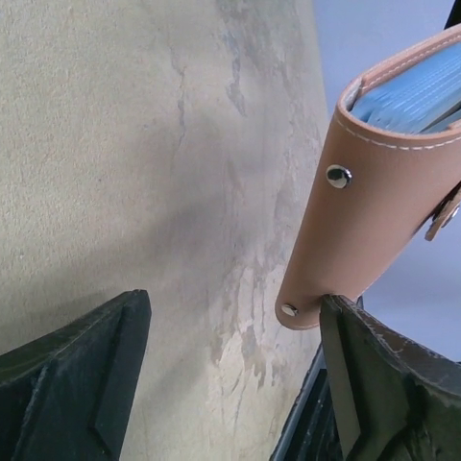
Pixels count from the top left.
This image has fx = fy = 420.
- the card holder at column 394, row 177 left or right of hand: Right
